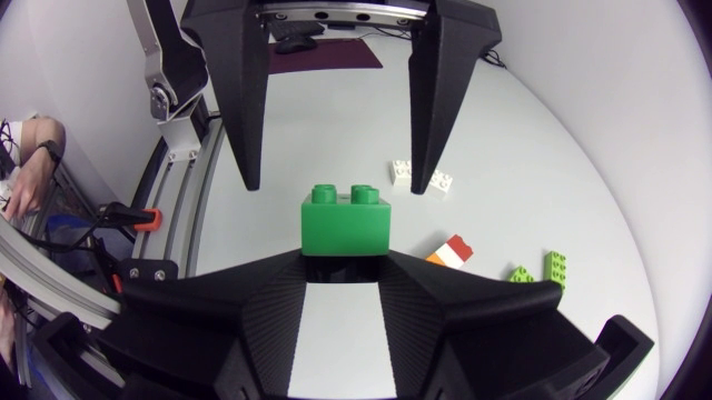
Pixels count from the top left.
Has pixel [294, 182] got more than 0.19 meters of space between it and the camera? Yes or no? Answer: yes
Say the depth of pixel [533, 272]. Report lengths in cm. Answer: about 26.4 centimeters
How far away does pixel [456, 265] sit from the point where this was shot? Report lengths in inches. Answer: about 9.5 inches
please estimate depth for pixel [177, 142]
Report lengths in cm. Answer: about 30.4 centimeters
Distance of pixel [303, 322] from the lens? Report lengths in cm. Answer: about 22.8 centimeters
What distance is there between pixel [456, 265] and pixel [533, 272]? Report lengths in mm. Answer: about 146 millimeters
